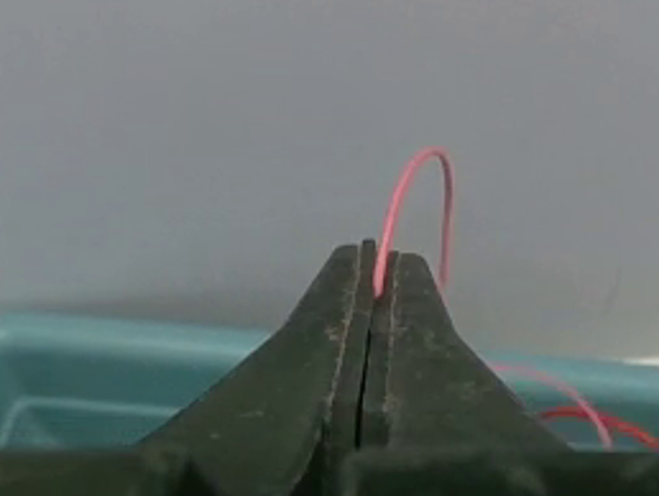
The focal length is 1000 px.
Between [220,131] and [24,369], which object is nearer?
[220,131]

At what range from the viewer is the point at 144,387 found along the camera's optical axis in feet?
1.58

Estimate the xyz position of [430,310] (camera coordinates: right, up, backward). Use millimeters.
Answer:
(12, -7, -117)

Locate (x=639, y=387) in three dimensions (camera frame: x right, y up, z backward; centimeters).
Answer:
(14.1, -6.3, -45.0)

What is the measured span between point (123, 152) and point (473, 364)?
32.6 centimetres

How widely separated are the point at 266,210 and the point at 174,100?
0.247 ft

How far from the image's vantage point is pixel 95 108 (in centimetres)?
38.7

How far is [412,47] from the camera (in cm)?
37.5

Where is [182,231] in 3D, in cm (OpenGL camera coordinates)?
(-6.4, 0.8, -44.9)

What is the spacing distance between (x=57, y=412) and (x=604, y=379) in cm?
25.7

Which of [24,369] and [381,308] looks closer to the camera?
[381,308]

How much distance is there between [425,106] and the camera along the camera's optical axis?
400 mm

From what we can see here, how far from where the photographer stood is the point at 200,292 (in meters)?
0.48

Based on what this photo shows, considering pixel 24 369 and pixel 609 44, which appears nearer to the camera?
pixel 609 44

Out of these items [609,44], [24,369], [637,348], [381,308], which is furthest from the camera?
[637,348]

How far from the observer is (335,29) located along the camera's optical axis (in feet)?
1.20

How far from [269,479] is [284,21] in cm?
30.5

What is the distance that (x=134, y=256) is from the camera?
18.14 inches

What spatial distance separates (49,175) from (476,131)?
6.90 inches

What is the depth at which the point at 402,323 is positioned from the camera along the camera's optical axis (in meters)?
0.11

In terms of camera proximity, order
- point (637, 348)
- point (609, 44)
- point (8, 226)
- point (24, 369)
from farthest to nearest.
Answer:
point (637, 348)
point (24, 369)
point (8, 226)
point (609, 44)

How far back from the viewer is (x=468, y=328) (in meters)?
0.53

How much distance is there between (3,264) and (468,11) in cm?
23.6
